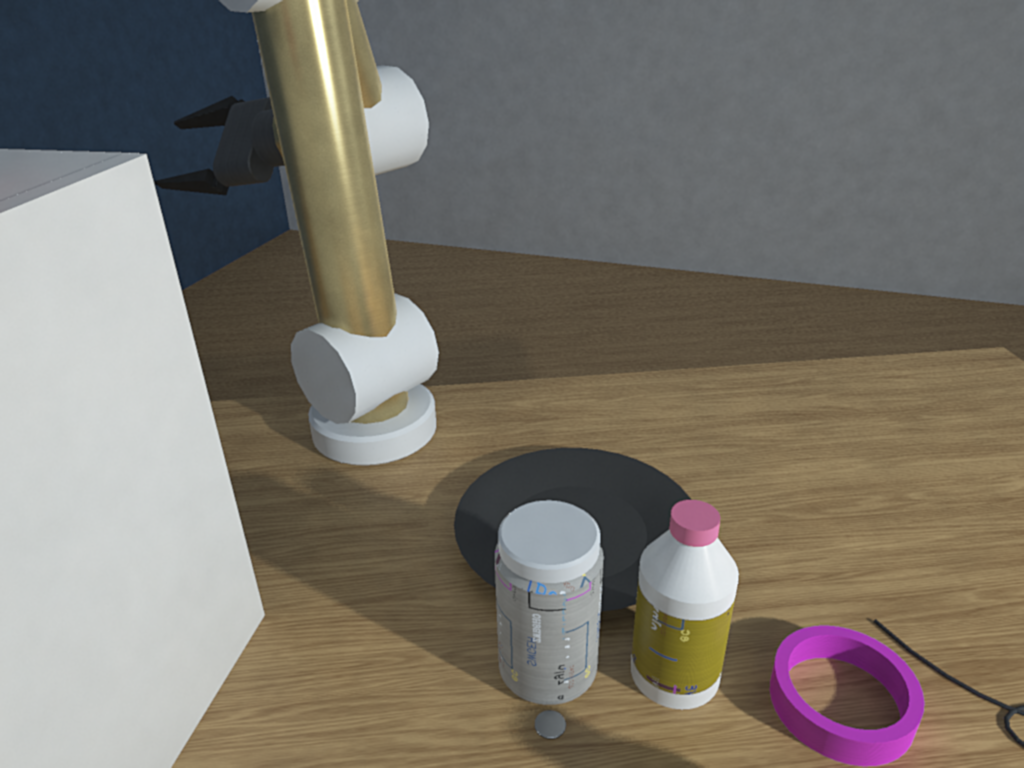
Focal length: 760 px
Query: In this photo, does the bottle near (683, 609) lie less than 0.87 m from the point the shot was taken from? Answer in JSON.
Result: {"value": true}
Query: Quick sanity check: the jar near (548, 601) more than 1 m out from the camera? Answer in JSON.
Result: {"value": false}
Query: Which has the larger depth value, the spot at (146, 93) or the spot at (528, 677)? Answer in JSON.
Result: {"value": "spot at (146, 93)"}
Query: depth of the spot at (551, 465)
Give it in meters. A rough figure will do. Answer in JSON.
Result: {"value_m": 0.75}
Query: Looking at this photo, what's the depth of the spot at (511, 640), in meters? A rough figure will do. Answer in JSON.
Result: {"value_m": 0.50}
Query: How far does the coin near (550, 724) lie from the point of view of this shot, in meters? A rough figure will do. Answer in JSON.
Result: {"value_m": 0.51}
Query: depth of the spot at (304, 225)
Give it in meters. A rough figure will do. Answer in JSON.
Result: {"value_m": 0.69}
